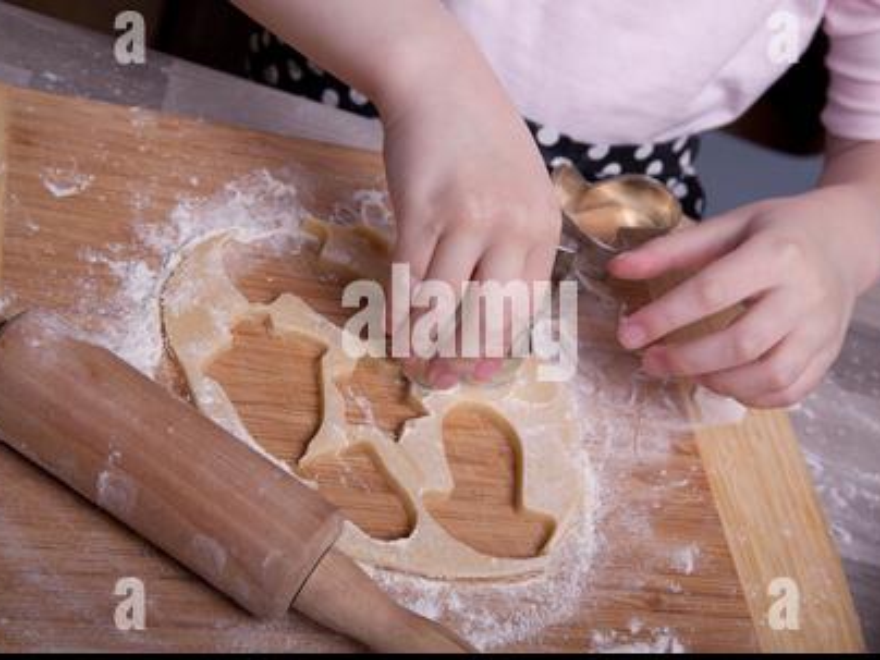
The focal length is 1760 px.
How far away does the raw cookie dough at (419, 441) sit from the point where this was shot?
85.9 cm
